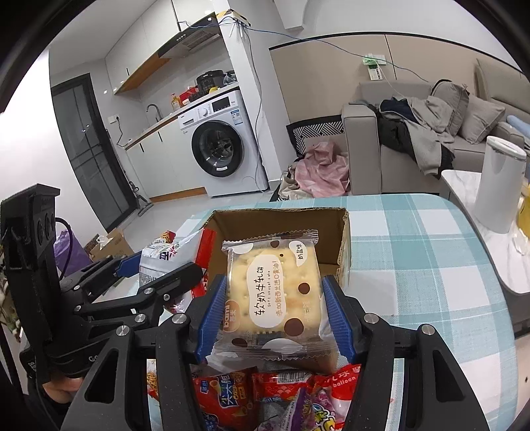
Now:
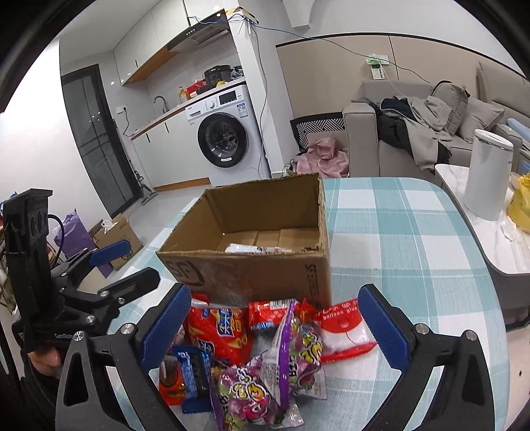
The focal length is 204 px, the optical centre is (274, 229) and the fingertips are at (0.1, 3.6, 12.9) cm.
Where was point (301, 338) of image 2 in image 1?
[313, 417]
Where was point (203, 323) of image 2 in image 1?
[204, 397]
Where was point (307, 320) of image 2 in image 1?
[317, 388]
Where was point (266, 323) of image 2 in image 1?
[272, 398]
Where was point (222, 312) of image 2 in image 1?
[223, 382]
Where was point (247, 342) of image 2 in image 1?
[253, 407]
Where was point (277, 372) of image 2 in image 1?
out of view
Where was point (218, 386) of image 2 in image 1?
out of view
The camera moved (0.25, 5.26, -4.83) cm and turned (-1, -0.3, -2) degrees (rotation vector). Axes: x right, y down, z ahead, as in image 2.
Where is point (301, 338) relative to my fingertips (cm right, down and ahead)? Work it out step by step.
In image 1: (313, 417)
Lens distortion: too large to triangulate
Estimated depth: about 15.6 cm
Right of the camera: about 2.3 cm
Down from the camera: about 9.3 cm
Offset = (right, down, depth) - fingertips = (2.3, 9.3, 15.6) - (0.1, 3.6, 12.9) = (2.2, 5.7, 2.7) cm
Would closing now pinch that exact spot? no
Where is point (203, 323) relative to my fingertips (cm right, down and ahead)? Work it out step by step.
In image 1: (204, 397)
Lens distortion: too large to triangulate
Estimated depth: about 17.8 cm
Right of the camera: about -7.0 cm
Down from the camera: about 9.3 cm
Offset = (right, down, depth) - fingertips = (-7.0, 9.3, 17.8) - (0.1, 3.6, 12.9) = (-7.1, 5.7, 4.9) cm
Would closing now pinch that exact spot? no
